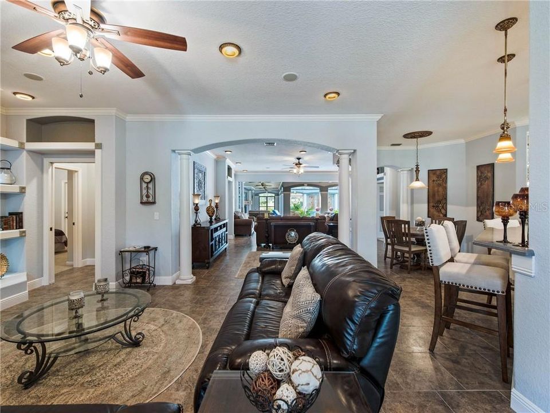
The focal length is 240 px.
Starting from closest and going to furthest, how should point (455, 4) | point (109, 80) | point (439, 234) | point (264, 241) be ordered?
point (455, 4) → point (439, 234) → point (109, 80) → point (264, 241)

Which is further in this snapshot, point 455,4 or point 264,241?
point 264,241

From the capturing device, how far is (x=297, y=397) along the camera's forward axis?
0.75m

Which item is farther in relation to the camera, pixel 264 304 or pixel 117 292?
pixel 117 292

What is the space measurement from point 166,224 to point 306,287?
309 centimetres

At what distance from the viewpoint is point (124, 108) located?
11.7 ft

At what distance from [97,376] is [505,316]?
3.24 m

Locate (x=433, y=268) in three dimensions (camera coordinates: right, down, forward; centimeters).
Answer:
(147, 57, 222)

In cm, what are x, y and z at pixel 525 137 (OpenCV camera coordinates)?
(438, -121, 421)

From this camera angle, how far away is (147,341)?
235cm

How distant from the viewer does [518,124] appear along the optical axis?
13.8 ft

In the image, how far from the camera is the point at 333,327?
1.23m

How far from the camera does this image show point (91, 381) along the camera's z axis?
5.98 ft

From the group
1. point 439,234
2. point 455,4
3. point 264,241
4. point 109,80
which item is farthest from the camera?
point 264,241

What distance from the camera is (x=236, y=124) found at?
3.94 metres

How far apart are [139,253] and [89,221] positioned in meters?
2.41

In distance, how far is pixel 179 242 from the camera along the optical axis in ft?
13.8

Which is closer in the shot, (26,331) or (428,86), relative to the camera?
(26,331)

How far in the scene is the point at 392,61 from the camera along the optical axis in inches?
95.3

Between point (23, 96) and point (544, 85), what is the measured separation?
207 inches

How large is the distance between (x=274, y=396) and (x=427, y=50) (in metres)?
2.90

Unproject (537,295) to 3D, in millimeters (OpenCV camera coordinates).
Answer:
(1573, 531, 1440)

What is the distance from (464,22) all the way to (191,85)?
2702 millimetres
